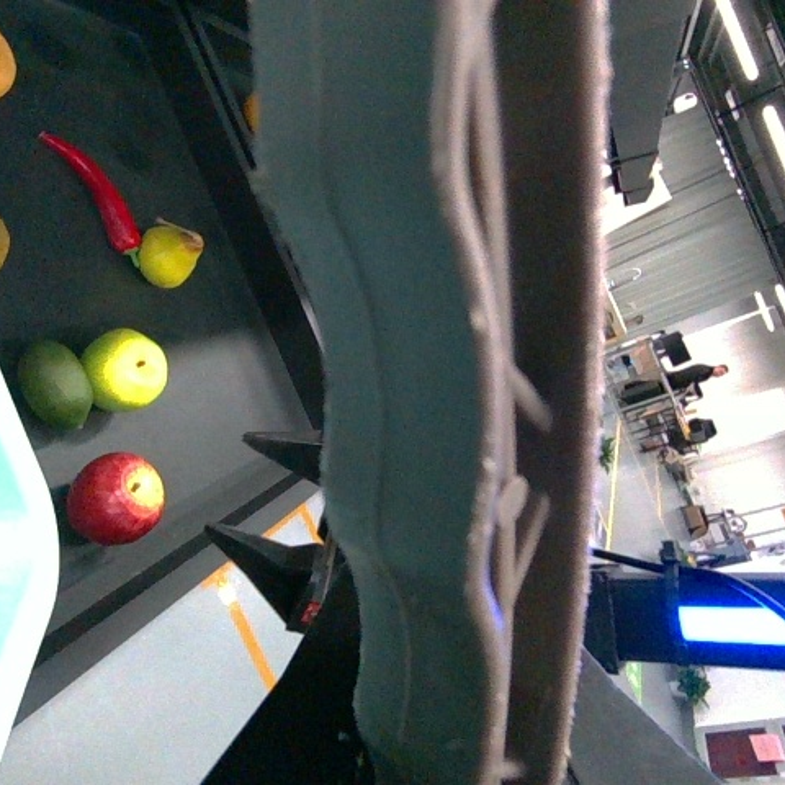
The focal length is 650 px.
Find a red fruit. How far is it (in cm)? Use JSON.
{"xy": [116, 497], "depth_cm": 54.8}
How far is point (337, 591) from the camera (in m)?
0.080
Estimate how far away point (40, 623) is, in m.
0.210
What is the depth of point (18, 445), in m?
0.216
